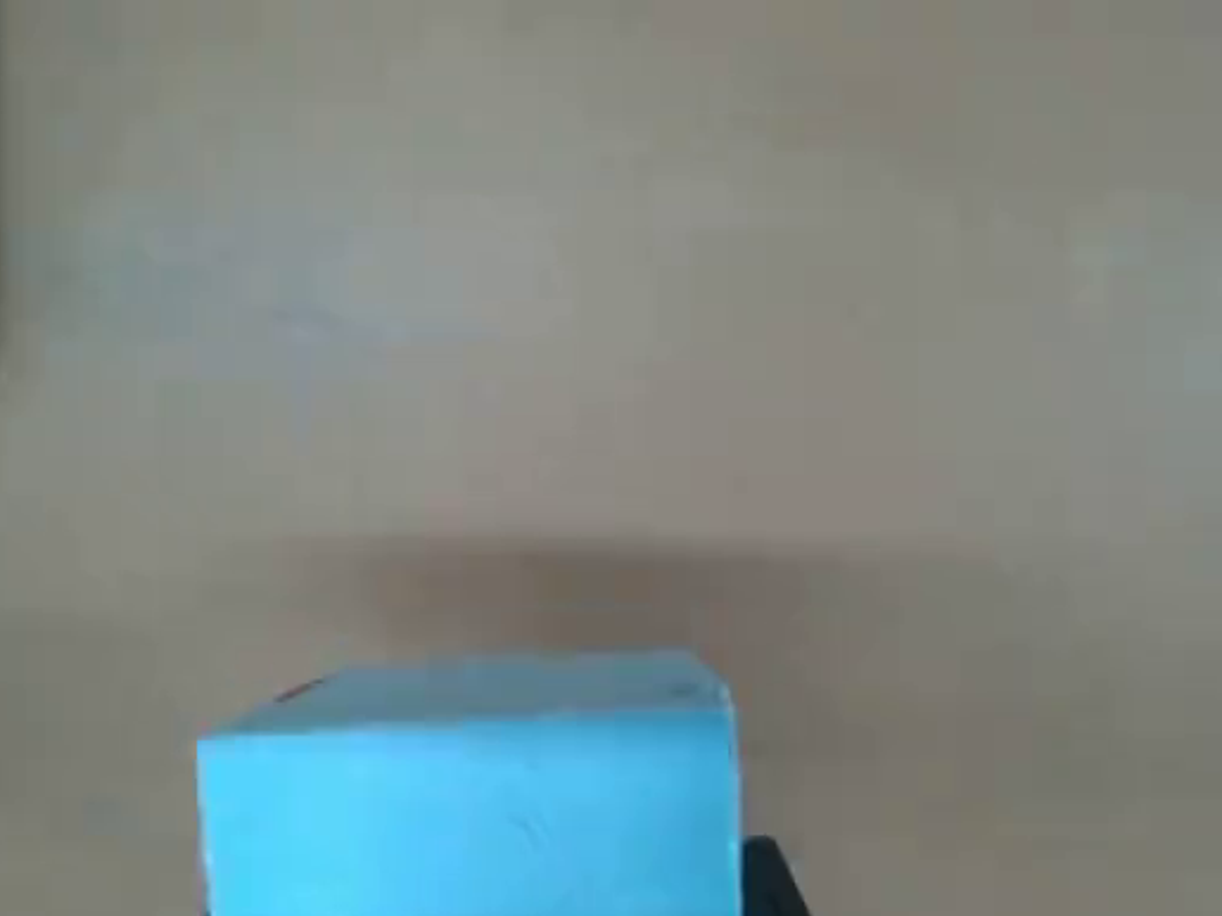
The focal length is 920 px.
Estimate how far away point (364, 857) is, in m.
0.104
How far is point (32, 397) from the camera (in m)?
0.296
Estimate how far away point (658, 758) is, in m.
0.104
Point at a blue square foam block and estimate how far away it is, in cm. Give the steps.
Position in the image: (473, 860)
Endpoints: (211, 910), (738, 892)
Apparent size = √((738 - 211)² + (910 - 892)²) = 527 px
True size ≈ 6.0 cm
Distance = focal length · true size / apparent size = 920 · 6.0 / 527 = 10.5 cm
